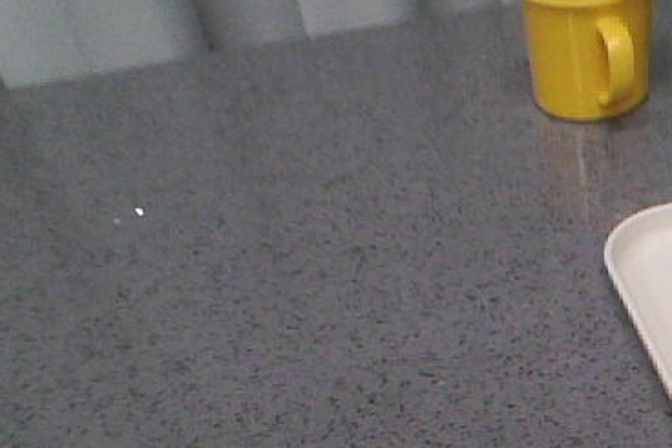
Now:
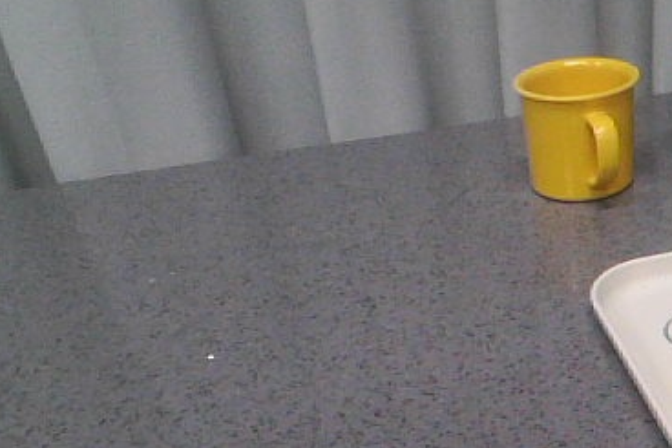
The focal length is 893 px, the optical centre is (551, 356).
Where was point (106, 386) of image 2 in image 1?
[75, 359]
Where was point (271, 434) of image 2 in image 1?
[257, 424]
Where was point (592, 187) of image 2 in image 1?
[603, 106]
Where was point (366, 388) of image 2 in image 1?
[358, 366]
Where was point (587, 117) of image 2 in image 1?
[598, 25]
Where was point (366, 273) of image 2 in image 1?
[354, 213]
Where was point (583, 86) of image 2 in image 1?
out of view
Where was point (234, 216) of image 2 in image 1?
[205, 136]
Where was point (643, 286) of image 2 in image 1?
[661, 236]
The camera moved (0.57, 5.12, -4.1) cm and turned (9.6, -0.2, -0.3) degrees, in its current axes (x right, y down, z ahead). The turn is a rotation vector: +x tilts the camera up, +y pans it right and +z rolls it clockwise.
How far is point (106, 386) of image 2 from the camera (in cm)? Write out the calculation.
In image 1: (75, 359)
Lens distortion: small
Corrected for the turn = (75, 359) rotated by (-9.6, 0.2, 0.3) degrees = (72, 507)
Shift in y = 507 - 386 = 121 px
Pixels from centre = 507 - 356 = 151 px
Depth = (focal length * move down - pixels from centre * move ahead) / shift = (893 * 5.12 - 151 * (-4.1)) / 121 = (4572.16 - (-619.1)) / 121 = 5191.26 / 121 = 42.9 cm
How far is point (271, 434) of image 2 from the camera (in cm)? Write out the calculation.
In image 1: (257, 424)
Lens distortion: small
Corrected for the turn = (257, 424) rotated by (-9.6, 0.2, 0.3) degrees = (252, 576)
Shift in y = 576 - 434 = 142 px
Pixels from centre = 576 - 356 = 220 px
Depth = (focal length * move down - pixels from centre * move ahead) / shift = (893 * 5.12 - 220 * (-4.1)) / 142 = (4572.16 - (-902)) / 142 = 5474.16 / 142 = 38.6 cm
